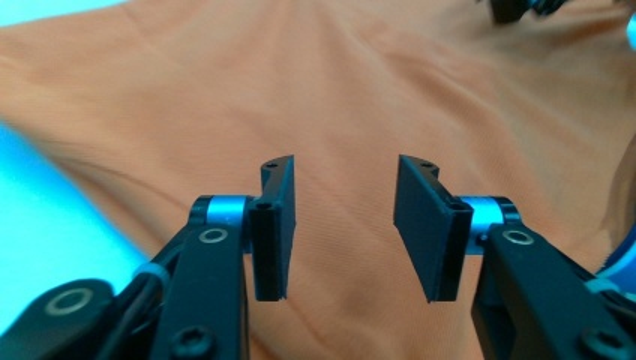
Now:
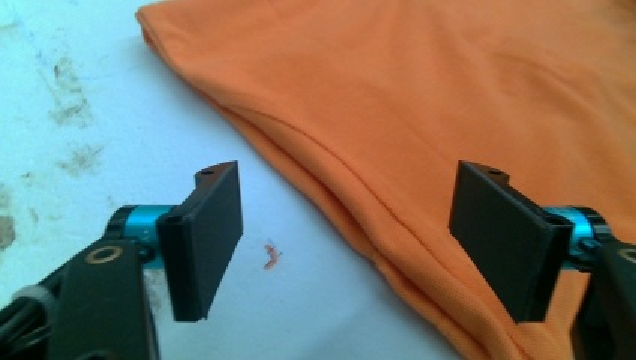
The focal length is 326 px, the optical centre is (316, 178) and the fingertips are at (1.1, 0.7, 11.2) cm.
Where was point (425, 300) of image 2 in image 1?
out of view
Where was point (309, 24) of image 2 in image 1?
[179, 43]
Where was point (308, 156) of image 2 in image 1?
[154, 214]
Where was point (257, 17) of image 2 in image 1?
[114, 36]
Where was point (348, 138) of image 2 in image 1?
[209, 183]
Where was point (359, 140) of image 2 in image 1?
[222, 183]
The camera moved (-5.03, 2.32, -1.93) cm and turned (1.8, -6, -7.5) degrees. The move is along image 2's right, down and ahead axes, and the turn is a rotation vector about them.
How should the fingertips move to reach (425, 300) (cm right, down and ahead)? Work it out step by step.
In image 1: out of view, so can't triangulate
Estimated depth ≈ 13.5 cm
Right of the camera = (x − centre x) × depth ÷ focal length = (425 − 316) × 13.5 ÷ 326 = 4.5 cm
Down from the camera = (y − centre y) × depth ÷ focal length = (300 − 178) × 13.5 ÷ 326 = 5.1 cm
From the fingertips = (right, down, depth) − fingertips = (4.5, 5.1, 13.5) − (1.1, 0.7, 11.2) = (3.4, 4.4, 2.3) cm
Would the fingertips close on that exact spot? no
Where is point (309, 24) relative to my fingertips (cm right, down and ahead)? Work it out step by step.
In image 1: (179, 43)
Lens distortion: small
With the camera's turn undone = (179, 43) rotated by (-1.8, 6, 7.5) degrees = (236, 45)
Shift in x = 236 − 309 = -73 px
Pixels from centre = 236 − 316 = -80 px
Depth = (focal length × move right − pixels from centre × move ahead) ÷ shift = (326 × (-5.03) − (-80) × (-1.93)) ÷ (-73) = (-1639.78 − 154.4) ÷ (-73) = -1794.18 ÷ (-73) = 24.6 cm
Right of the camera = (x − centre x) × depth ÷ focal length = (309 − 316) × 24.6 ÷ 326 = -0.5 cm
Down from the camera = (y − centre y) × depth ÷ focal length = (24 − 178) × 24.6 ÷ 326 = -11.6 cm
From the fingertips = (right, down, depth) − fingertips = (-0.5, -11.6, 24.6) − (1.1, 0.7, 11.2) = (-1.6, -12.3, 13.4) cm
Would the fingertips close on that exact spot? no
